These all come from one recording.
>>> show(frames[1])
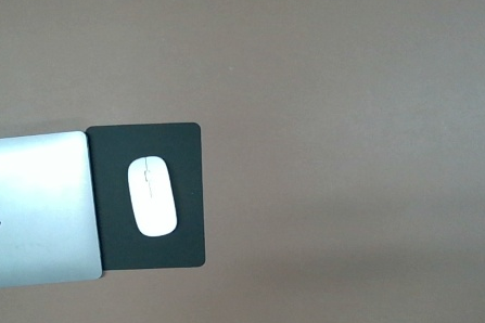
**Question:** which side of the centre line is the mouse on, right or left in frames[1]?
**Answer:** Left.

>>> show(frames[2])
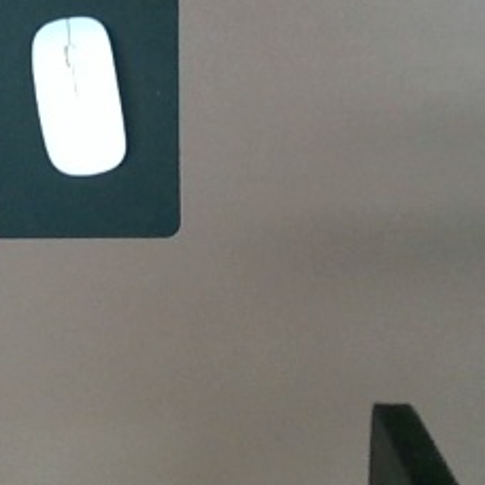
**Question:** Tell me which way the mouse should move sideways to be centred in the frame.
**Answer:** Right.

